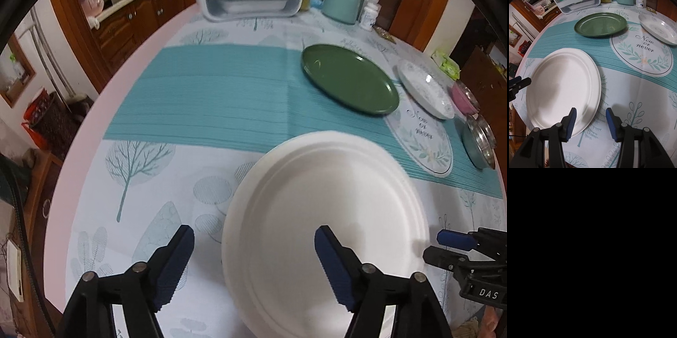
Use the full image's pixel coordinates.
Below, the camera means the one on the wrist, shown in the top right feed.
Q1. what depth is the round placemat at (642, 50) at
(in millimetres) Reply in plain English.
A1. The z-distance from the camera to the round placemat at (642, 50) is 159 mm.

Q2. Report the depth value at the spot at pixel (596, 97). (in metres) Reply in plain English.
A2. The distance between the lens and the spot at pixel (596, 97) is 0.134 m.

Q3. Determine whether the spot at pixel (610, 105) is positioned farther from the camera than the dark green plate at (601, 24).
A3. nope

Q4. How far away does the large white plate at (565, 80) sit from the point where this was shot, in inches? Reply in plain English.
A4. The distance between the lens and the large white plate at (565, 80) is 7.1 in.

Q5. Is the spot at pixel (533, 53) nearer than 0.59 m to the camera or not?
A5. yep

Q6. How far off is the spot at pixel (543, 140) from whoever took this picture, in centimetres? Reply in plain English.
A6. From the viewpoint of this photo, the spot at pixel (543, 140) is 5.7 cm away.

